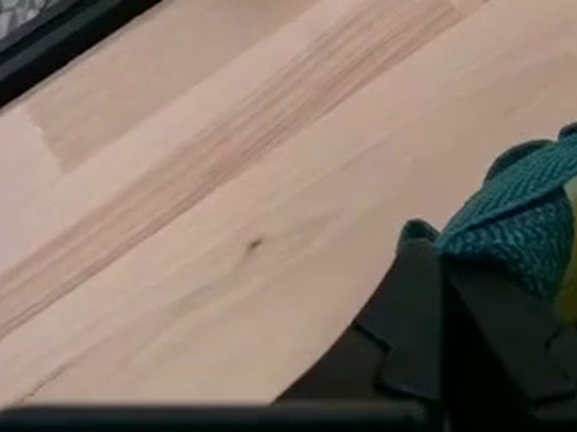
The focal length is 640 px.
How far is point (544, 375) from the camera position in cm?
6.2

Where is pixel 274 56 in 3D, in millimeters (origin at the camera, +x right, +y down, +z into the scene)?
(-5, -70, 280)

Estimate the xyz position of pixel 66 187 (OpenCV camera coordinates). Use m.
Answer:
(-0.093, -0.013, 0.290)

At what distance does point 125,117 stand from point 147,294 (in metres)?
0.08

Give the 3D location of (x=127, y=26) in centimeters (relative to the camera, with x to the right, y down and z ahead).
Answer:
(-7.2, -8.7, 30.2)

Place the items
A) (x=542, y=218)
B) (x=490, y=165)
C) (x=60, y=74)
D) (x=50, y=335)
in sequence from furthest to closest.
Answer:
1. (x=60, y=74)
2. (x=50, y=335)
3. (x=490, y=165)
4. (x=542, y=218)

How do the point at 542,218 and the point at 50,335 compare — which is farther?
the point at 50,335

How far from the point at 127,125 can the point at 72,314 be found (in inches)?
3.19

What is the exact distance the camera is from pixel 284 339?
25.4 centimetres

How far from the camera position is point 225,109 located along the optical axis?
281 millimetres

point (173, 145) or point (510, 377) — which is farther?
point (173, 145)

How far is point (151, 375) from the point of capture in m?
0.26

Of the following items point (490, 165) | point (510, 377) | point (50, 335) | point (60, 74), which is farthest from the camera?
point (60, 74)

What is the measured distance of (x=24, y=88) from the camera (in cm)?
30.8

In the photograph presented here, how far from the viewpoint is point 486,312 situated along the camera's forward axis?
0.08 metres

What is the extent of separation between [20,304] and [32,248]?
0.02 metres

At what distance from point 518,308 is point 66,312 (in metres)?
0.23

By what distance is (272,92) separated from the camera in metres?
0.28

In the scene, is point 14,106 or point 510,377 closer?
point 510,377

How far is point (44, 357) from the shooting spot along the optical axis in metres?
0.28

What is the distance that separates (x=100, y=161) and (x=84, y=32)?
6.3 cm

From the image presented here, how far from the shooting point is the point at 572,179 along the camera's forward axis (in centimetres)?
10.0
